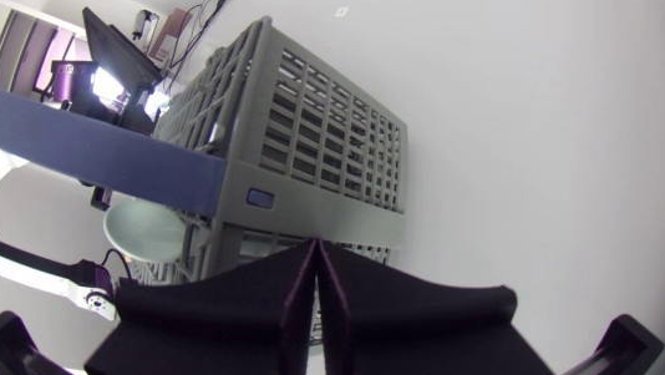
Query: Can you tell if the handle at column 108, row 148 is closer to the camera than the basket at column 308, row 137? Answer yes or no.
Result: yes
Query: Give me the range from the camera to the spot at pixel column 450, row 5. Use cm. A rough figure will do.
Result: 19 centimetres
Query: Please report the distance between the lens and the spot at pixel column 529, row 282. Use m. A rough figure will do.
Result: 0.12 metres
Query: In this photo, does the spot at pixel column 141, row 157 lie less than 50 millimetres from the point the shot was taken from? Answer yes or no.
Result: no
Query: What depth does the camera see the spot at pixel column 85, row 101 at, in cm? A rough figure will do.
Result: 19 centimetres
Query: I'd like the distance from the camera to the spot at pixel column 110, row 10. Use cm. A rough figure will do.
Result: 151 centimetres
